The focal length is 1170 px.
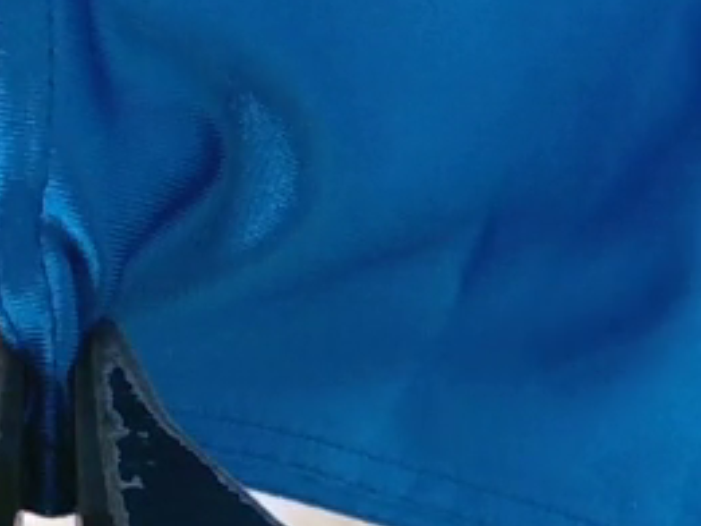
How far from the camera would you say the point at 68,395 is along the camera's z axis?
0.118 meters

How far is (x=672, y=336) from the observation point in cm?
19.8

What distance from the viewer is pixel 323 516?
0.721 ft

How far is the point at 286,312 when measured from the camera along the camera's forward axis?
19.8 centimetres

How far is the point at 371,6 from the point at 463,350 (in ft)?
0.195

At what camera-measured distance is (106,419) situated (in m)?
0.105

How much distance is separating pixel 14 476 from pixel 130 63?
89mm

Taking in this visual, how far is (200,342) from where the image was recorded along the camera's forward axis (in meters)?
0.196

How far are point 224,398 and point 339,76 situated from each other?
59 mm

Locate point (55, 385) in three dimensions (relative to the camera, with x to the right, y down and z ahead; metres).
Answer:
(-0.031, 0.013, 0.120)

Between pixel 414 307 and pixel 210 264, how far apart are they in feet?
0.117

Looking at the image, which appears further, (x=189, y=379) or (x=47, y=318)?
(x=189, y=379)

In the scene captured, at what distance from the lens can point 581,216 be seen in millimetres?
197

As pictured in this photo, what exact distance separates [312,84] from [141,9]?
30mm

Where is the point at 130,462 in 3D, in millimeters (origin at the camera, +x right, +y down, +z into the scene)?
(-18, 17, 96)

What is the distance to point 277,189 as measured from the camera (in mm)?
189

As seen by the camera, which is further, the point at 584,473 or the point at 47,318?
the point at 584,473

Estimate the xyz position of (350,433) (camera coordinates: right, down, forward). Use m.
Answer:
(-0.001, 0.029, 0.208)

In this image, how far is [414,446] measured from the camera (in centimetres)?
20.8
